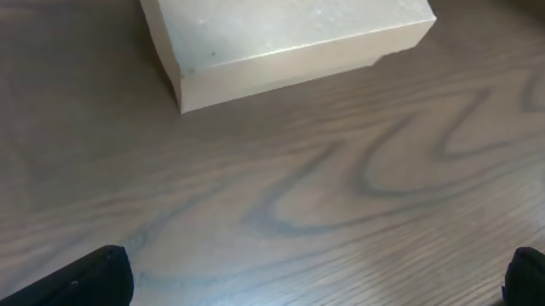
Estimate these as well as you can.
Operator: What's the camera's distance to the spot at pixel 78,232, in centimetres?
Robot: It's roughly 32.2 centimetres from the lens.
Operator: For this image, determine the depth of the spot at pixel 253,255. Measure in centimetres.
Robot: Maybe 34.6 centimetres.
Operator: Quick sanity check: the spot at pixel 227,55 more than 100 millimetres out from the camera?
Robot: yep
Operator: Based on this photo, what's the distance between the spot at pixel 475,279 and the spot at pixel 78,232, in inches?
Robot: My estimate is 13.9 inches.
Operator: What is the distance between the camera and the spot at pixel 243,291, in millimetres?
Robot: Roughly 340 millimetres from the viewpoint.
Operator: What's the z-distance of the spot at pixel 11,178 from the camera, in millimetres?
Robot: Looks like 320 millimetres.
